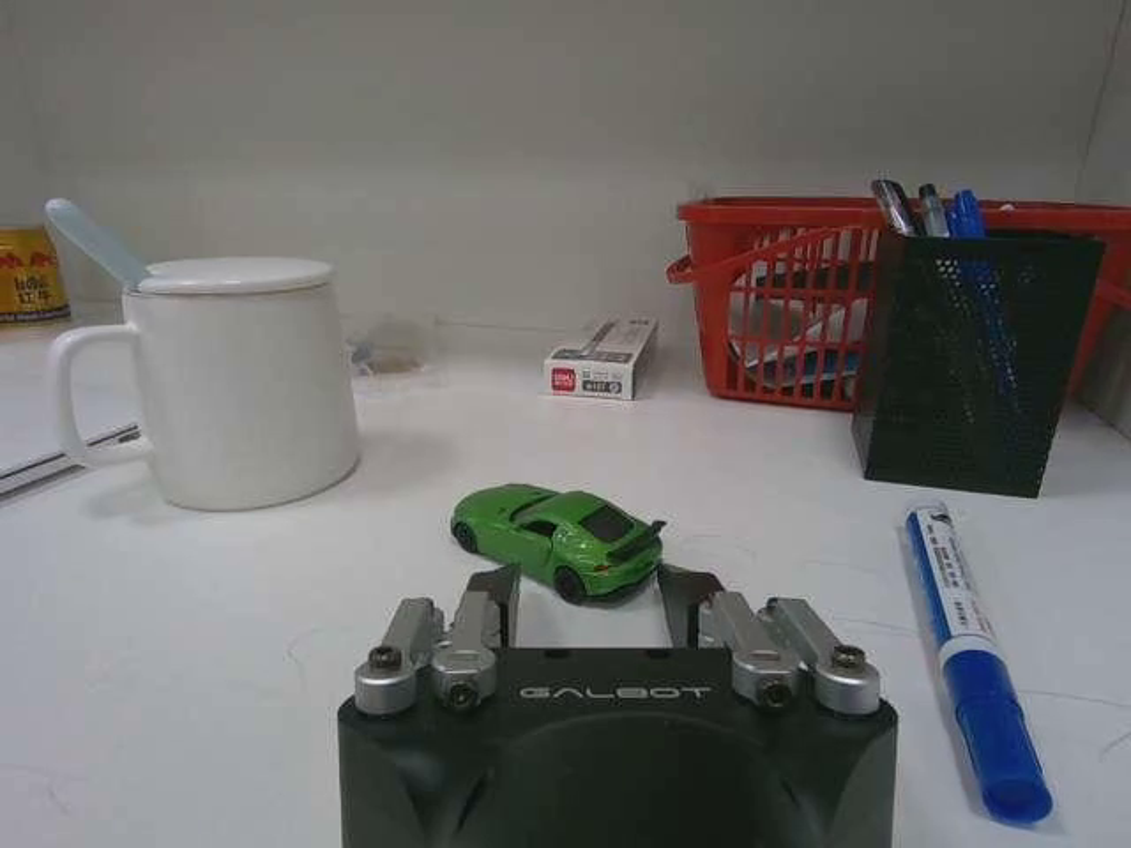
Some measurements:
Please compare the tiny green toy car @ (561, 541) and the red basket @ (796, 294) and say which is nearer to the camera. The tiny green toy car, by the look of it.
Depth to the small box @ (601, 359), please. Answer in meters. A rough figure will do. The camera is 0.44 meters from the small box @ (601, 359).
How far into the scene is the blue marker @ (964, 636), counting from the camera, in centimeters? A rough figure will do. It's roughly 19 centimeters from the lens.
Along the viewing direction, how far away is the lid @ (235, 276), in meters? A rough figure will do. 0.27 meters, roughly.
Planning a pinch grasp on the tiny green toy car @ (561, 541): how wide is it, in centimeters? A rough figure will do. Roughly 4 centimeters.
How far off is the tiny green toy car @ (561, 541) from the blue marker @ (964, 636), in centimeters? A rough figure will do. They're about 12 centimeters apart.
